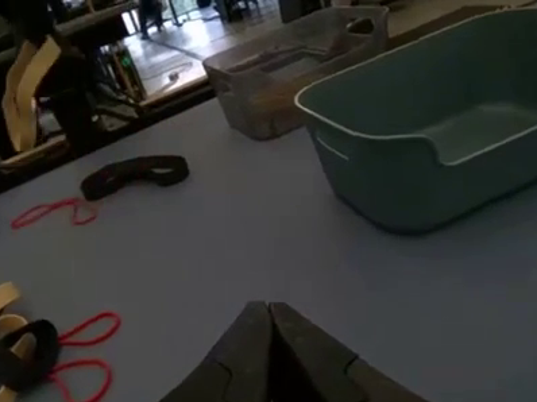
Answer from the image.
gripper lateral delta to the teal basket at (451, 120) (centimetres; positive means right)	18.4
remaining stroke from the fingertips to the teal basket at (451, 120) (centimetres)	30.6
